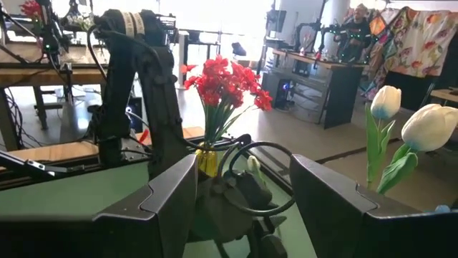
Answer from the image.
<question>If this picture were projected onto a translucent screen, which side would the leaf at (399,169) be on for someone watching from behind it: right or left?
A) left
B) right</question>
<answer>A</answer>
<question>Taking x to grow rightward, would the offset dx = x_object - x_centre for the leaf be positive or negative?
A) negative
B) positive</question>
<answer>B</answer>
